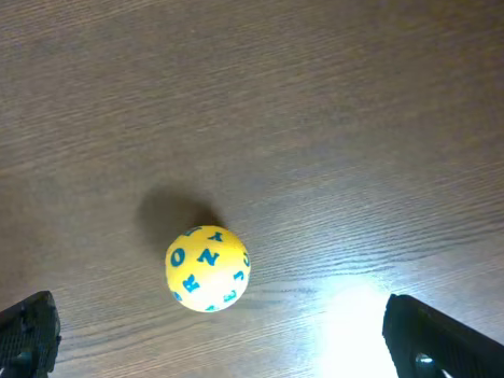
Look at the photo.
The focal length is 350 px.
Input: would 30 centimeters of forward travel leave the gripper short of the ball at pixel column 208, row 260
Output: No.
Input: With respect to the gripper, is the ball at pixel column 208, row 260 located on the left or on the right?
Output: left
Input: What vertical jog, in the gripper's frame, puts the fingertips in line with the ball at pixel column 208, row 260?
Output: 8.1 centimeters down.
